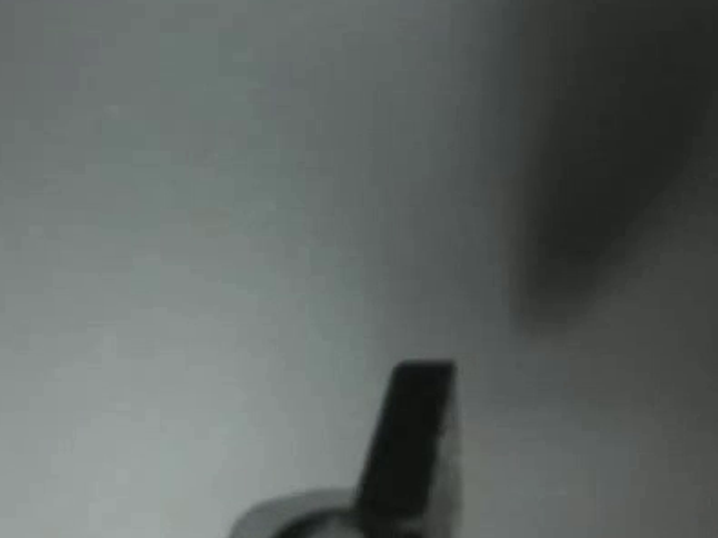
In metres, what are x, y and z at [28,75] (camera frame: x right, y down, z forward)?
(-0.043, -0.026, 0.184)

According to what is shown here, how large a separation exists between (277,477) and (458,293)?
40 millimetres

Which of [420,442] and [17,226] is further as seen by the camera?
[17,226]

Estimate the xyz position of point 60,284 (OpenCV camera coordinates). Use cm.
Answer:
(-4.0, 0.2, 19.4)

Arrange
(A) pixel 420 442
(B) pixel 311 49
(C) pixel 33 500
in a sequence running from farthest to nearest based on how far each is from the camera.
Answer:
(C) pixel 33 500 > (B) pixel 311 49 > (A) pixel 420 442

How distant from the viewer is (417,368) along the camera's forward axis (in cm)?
15.4

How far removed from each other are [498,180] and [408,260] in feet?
0.056

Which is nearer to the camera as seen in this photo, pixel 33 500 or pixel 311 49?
pixel 311 49

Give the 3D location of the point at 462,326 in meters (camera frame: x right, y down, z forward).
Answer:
(0.015, 0.008, 0.184)

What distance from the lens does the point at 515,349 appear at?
0.184 metres

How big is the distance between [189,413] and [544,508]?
53 mm

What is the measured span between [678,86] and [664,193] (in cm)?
1.4

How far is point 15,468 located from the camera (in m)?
0.206

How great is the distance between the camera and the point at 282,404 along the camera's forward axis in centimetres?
19.4

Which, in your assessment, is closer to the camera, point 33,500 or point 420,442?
point 420,442

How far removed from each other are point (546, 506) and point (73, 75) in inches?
3.46

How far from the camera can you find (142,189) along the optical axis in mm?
187

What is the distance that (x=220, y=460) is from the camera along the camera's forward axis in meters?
0.199

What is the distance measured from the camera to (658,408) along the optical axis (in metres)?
0.183

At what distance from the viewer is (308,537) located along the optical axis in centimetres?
11.6

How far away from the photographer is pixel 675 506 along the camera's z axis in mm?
187

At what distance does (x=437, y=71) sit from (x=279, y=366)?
0.048m

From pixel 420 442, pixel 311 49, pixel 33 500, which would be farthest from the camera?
pixel 33 500
